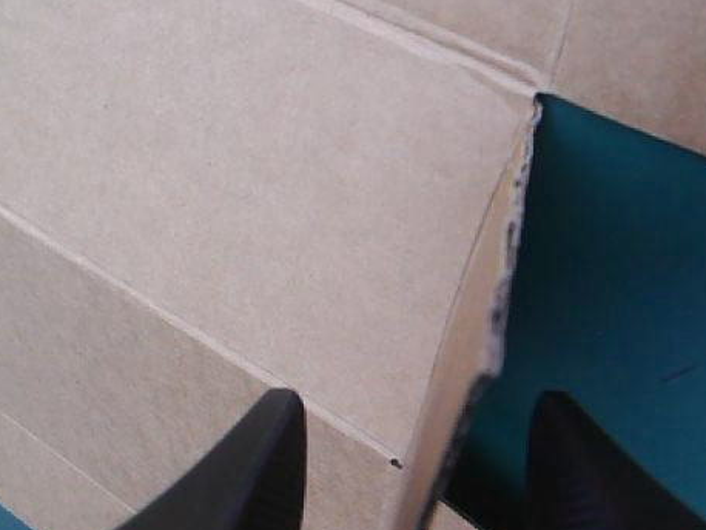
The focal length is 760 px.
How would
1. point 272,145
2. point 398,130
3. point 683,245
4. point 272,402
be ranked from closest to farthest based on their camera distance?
1. point 272,402
2. point 683,245
3. point 398,130
4. point 272,145

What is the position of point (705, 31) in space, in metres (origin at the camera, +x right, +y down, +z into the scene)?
(0.057, -0.038, 0.120)

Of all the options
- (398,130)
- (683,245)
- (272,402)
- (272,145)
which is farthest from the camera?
(272,145)

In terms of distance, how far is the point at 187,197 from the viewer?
222 millimetres

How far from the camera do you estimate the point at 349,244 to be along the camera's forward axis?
0.630 ft

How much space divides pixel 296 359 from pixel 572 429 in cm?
13.1

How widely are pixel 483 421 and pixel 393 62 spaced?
0.094 m

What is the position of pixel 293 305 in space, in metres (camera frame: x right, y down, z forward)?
(-0.017, 0.011, 0.215)

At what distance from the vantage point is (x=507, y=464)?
0.197 m

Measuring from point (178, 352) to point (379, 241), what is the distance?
10.3cm

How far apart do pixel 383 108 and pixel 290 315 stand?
7.5 centimetres

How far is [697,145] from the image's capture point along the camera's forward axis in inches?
5.08

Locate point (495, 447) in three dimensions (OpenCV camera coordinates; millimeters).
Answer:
(37, 47, 197)

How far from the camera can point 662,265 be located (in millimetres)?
145

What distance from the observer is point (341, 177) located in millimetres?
183

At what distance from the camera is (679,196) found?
137mm

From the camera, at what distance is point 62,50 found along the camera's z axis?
22.5cm

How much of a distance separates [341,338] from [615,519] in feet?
0.433

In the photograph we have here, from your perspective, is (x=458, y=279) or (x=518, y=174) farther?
(x=458, y=279)

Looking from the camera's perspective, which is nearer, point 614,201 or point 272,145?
point 614,201

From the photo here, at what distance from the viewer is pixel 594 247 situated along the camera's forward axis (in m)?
0.152

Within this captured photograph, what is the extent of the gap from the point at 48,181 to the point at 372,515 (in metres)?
0.150

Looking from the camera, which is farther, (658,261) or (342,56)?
(342,56)
